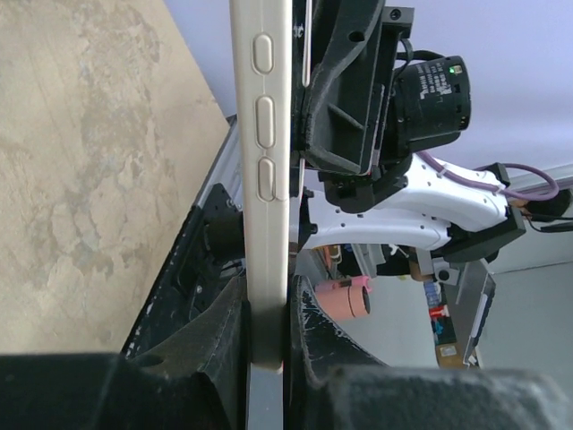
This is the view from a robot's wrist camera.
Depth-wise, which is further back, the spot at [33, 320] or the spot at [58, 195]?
the spot at [58, 195]
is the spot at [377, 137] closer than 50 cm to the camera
yes
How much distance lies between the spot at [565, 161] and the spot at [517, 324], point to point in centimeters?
276.8 cm
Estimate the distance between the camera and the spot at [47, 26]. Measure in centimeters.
36.4 cm
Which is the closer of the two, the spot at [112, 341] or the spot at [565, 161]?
the spot at [112, 341]
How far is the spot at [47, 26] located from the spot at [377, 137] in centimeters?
34.2 cm
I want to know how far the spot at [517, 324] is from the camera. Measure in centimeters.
295.3 cm
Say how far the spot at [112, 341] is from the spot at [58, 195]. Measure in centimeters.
14.0 cm
